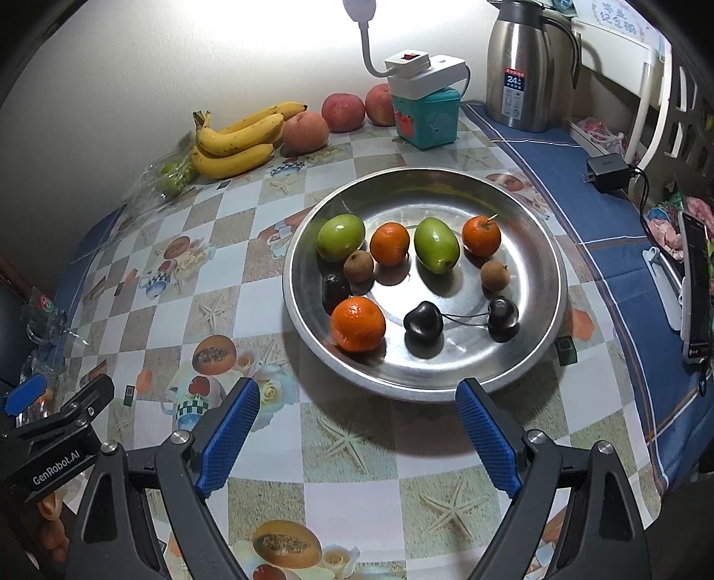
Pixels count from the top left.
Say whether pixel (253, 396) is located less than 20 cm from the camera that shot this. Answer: yep
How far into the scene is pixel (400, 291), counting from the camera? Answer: 22.7 cm
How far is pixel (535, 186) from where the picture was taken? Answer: 26.9 cm
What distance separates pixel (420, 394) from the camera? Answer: 15.4 cm
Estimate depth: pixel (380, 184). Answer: 26.6 cm
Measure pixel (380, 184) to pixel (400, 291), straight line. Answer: 12.2 cm
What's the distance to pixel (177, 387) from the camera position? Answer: 21.6 cm
